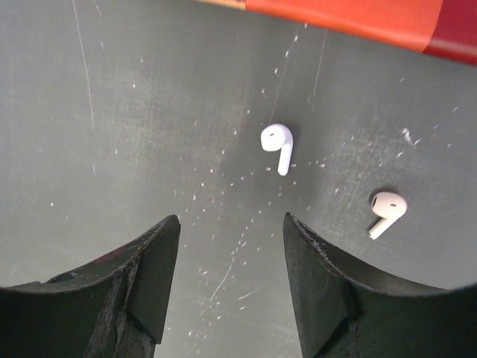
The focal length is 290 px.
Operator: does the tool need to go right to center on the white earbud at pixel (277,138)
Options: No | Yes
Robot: Yes
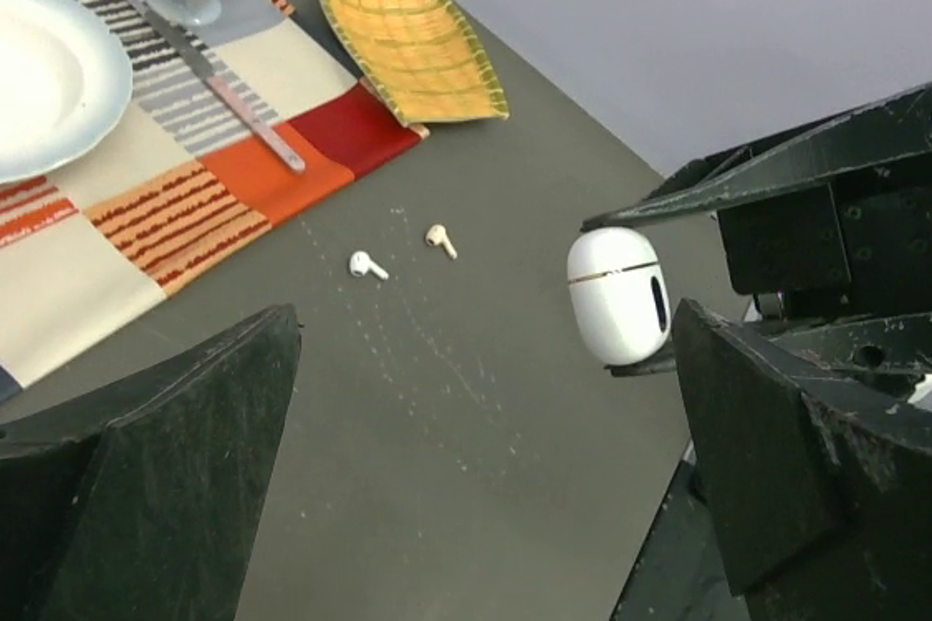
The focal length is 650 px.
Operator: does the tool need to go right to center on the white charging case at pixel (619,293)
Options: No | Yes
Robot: Yes
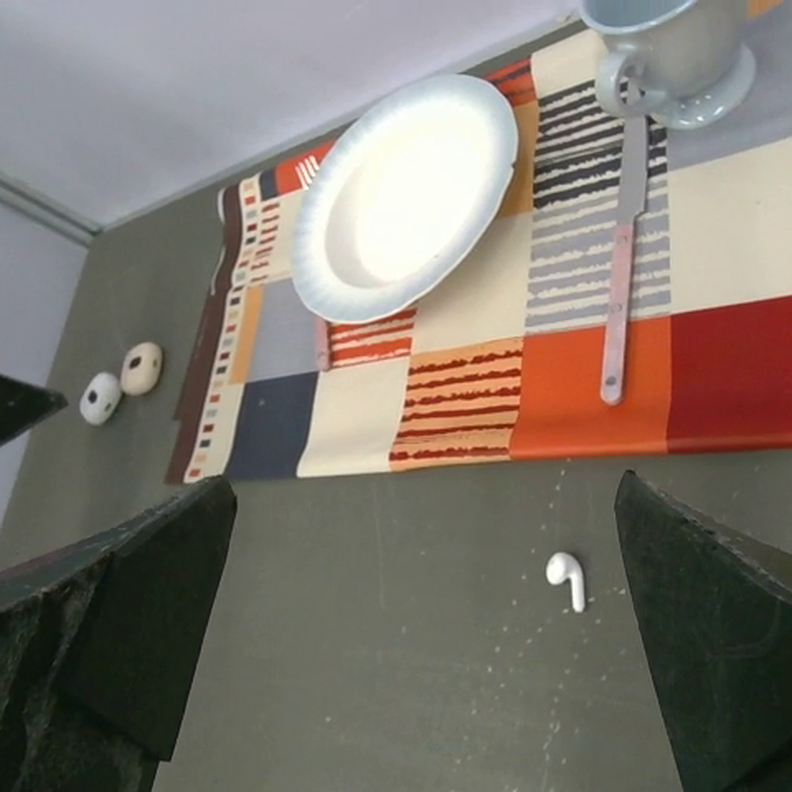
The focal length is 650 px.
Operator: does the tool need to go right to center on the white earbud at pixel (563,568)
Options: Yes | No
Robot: Yes
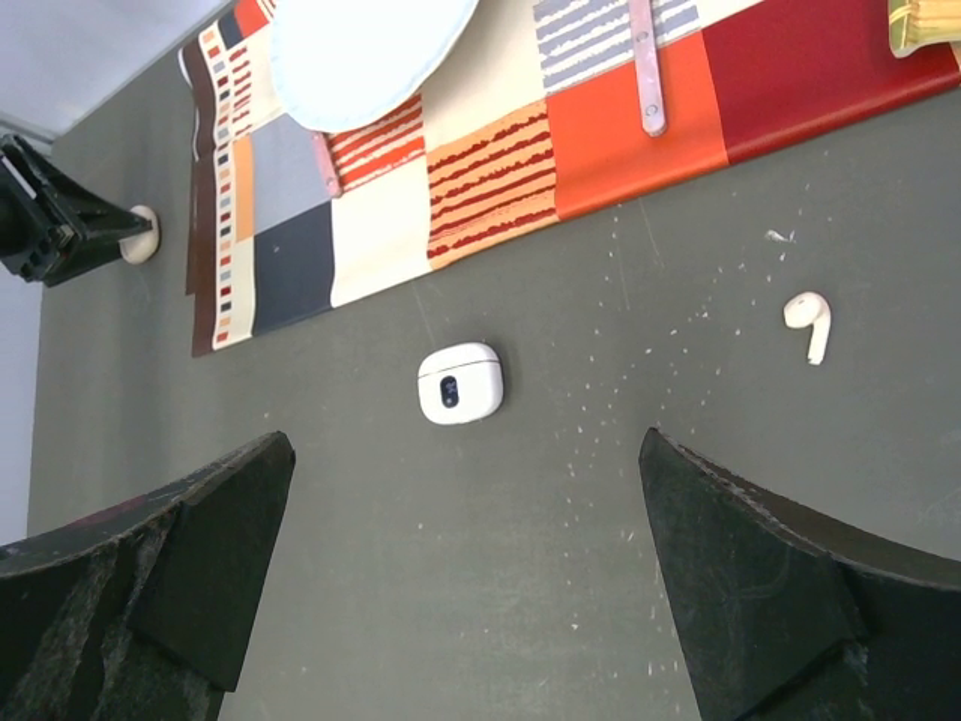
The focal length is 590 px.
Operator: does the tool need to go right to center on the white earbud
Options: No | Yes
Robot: Yes
